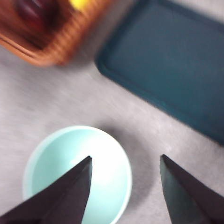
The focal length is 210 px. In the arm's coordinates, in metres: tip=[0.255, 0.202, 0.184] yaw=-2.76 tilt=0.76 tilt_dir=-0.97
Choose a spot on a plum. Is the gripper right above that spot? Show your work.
Plum: at (34, 9)
Where the gripper would land: (150, 179)
Gap right in the picture ≈ -0.157 m
Gap up in the picture ≈ 0.237 m
Picture right, in the arm's axes = (cos(yaw), sin(yaw)) = (cos(-2.76), sin(-2.76)) = (-0.928, -0.372)
Picture up, in the arm's axes = (-sin(yaw), cos(yaw)) = (0.372, -0.928)
Move = gap right * picture right + gap up * picture up = -0.157 * (-0.928, -0.372) + 0.237 * (0.372, -0.928) = (0.234, -0.162) m
Goal = tip + move = (0.255, 0.202) + (0.234, -0.162) = (0.489, 0.040) m
Length of the move = sqrt(0.234^2 + (-0.162)^2) = 0.285 m
Lined up (within 0.02 m)? 0.285 >= 0.02, so no
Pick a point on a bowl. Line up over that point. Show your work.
Bowl: at (107, 171)
Where the gripper would land: (150, 179)
Gap right in the picture ≈ -0.056 m
Gap up in the picture ≈ 0.011 m
Picture right, in the arm's axes = (cos(yaw), sin(yaw)) = (cos(-2.76), sin(-2.76)) = (-0.928, -0.372)
Picture up, in the arm's axes = (-sin(yaw), cos(yaw)) = (0.372, -0.928)
Move = gap right * picture right + gap up * picture up = -0.056 * (-0.928, -0.372) + 0.011 * (0.372, -0.928) = (0.056, 0.011) m
Goal = tip + move = (0.255, 0.202) + (0.056, 0.011) = (0.311, 0.213) m
Length of the move = sqrt(0.056^2 + 0.011^2) = 0.057 m
Lined up to begin with (within 0.02 m)? 0.057 >= 0.02, so no
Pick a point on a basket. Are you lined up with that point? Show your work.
Basket: at (42, 45)
Where the gripper would land: (150, 179)
Gap right in the picture ≈ -0.167 m
Gap up in the picture ≈ 0.209 m
Picture right, in the arm's axes = (cos(yaw), sin(yaw)) = (cos(-2.76), sin(-2.76)) = (-0.928, -0.372)
Picture up, in the arm's axes = (-sin(yaw), cos(yaw)) = (0.372, -0.928)
Move = gap right * picture right + gap up * picture up = -0.167 * (-0.928, -0.372) + 0.209 * (0.372, -0.928) = (0.233, -0.132) m
Goal = tip + move = (0.255, 0.202) + (0.233, -0.132) = (0.488, 0.070) m
Length of the move = sqrt(0.233^2 + (-0.132)^2) = 0.268 m
Lined up (within 0.02 m)? 0.268 >= 0.02, so no
